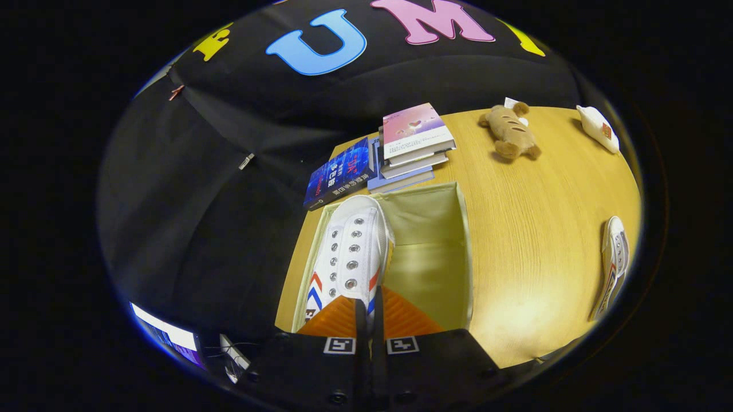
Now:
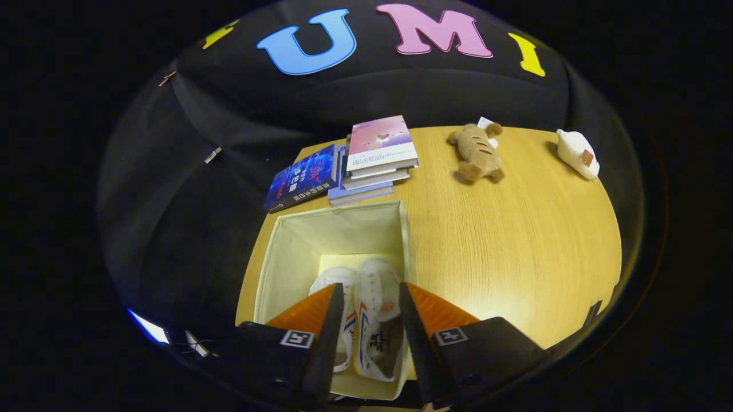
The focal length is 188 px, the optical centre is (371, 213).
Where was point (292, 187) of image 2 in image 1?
[330, 182]
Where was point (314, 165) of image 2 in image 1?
[350, 159]
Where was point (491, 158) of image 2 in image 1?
[525, 135]
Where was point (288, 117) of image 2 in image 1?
[316, 117]
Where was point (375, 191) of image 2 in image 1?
[415, 178]
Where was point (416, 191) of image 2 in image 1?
[456, 174]
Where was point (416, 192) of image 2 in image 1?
[457, 175]
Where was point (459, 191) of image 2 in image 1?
[500, 171]
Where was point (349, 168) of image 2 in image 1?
[387, 156]
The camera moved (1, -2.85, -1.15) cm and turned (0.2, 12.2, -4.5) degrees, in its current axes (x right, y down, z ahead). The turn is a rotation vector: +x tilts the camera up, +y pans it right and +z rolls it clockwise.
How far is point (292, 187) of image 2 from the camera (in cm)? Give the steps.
Same point in image 1: (330, 182)
Lens distortion: small
Corrected for the turn = (330, 182) rotated by (-0.2, -12.2, 4.5) degrees = (288, 175)
Parallax in y = 175 - 187 = -12 px
Pixels from centre = 175 - 213 = -38 px
Depth = (focal length · move down - pixels from centre · move ahead) / parallax = (188 · (-2.85) - (-38) · (-1.15)) / (-12) = (-535.8 - 43.7) / (-12) = -579.5 / (-12) = 48.3 cm
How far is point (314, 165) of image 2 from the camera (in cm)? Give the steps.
Same point in image 1: (350, 159)
Lens distortion: too large to triangulate
Depth by eye ≈ 49.6 cm
